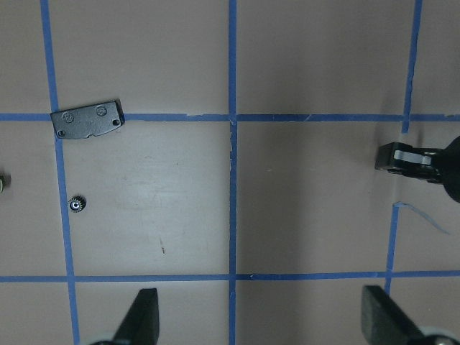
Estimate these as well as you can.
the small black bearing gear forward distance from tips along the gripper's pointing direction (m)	0.306
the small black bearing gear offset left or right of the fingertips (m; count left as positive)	0.230
